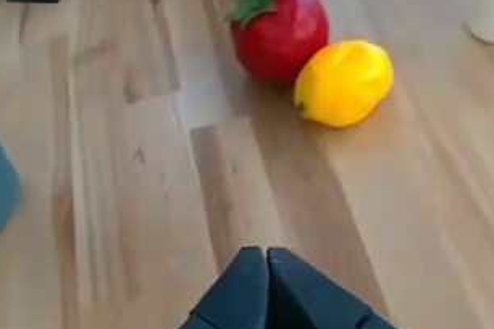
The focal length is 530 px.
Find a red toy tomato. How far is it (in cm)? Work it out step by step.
Location: (280, 18)
Edge pixels: (231, 32), (328, 32)
Size in pixels = 328 − 231 = 97 px
Real size ≈ 6.4 cm
Distance = focal length × real size ÷ size in pixels = 530 × 6.4 ÷ 97 = 35.0 cm
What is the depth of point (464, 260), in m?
0.29
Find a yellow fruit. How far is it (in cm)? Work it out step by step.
Location: (344, 84)
Edge pixels: (306, 119), (378, 47)
Size in pixels = √((378 − 306)² + (119 − 47)²) = 102 px
Real size ≈ 6.4 cm
Distance = focal length × real size ÷ size in pixels = 530 × 6.4 ÷ 102 = 33.3 cm
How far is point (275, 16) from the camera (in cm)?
33.5
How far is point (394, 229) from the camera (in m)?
0.31
